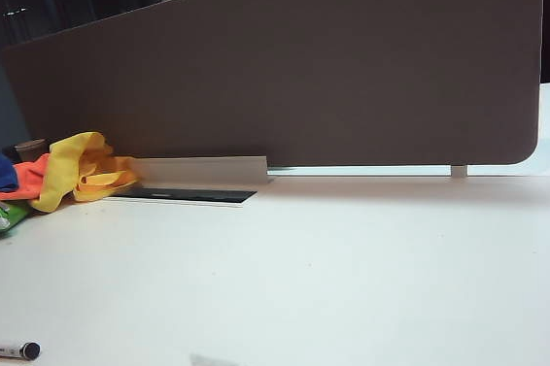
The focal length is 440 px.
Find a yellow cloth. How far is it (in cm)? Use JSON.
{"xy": [82, 166], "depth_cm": 97.6}
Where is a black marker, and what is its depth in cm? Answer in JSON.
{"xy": [28, 350], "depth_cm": 43.8}
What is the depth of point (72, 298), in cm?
54.5
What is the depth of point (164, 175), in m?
0.958
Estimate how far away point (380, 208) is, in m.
0.627
